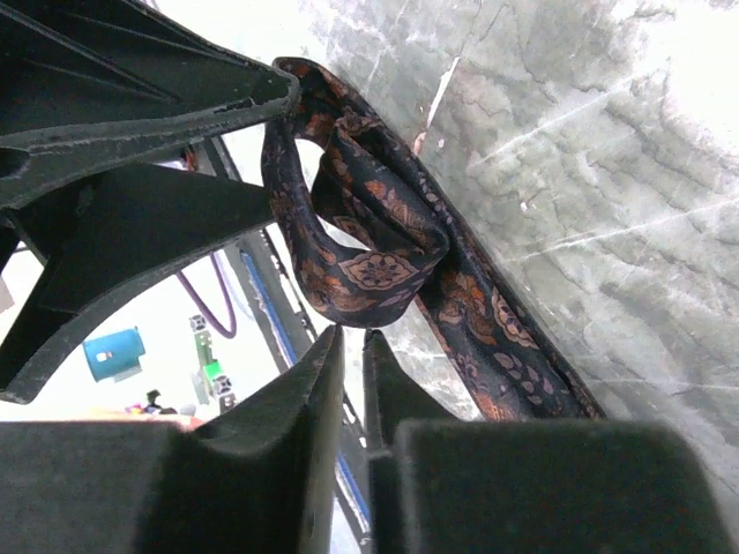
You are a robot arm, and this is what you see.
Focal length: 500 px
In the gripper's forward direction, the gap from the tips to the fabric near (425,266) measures 18mm.
